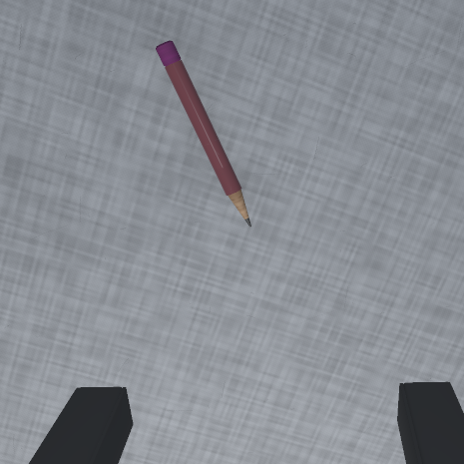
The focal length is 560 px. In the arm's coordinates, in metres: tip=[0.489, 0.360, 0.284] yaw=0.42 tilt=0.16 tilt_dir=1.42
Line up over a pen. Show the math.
Pen: at (202, 125)
Spot straight below the gripper: (258, 179)
Gap right in the image: about -0.031 m
Gap up in the image: about 0.034 m
Image right, in the arm's axes = (cos(yaw), sin(yaw)) = (cos(0.42), sin(0.42)) = (0.913, 0.408)
Image up, in the arm's axes = (-sin(yaw), cos(yaw)) = (-0.408, 0.913)
Move = gap right * image right + gap up * image up = -0.031 * (0.913, 0.408) + 0.034 * (-0.408, 0.913) = (-0.042, 0.018) m
New position = tip + move = (0.489, 0.360) + (-0.042, 0.018) = (0.447, 0.378) m
Distance to move = sqrt((-0.042)^2 + 0.018^2) = 0.046 m
Lined up to begin with (within 0.02 m)? 0.046 >= 0.02, so no
